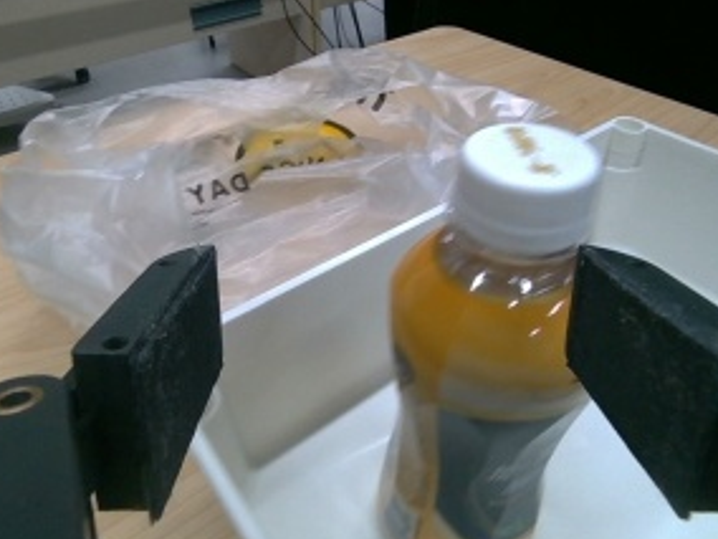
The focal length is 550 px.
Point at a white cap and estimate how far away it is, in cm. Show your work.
Location: (527, 173)
Edge pixels: (455, 176), (592, 201)
Span in the image = √((592 - 455)² + (201 - 176)²) = 139 px
True span ≈ 2.8 cm
Distance from the camera = focal length × true span / span in the image = 550 × 2.8 / 139 = 11.1 cm
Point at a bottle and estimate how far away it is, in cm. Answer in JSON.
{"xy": [494, 396], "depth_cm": 12.9}
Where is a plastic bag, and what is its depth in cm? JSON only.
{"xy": [322, 127], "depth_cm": 40.0}
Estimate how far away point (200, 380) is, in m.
0.09
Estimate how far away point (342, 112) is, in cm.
40.2
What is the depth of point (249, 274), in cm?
21.3
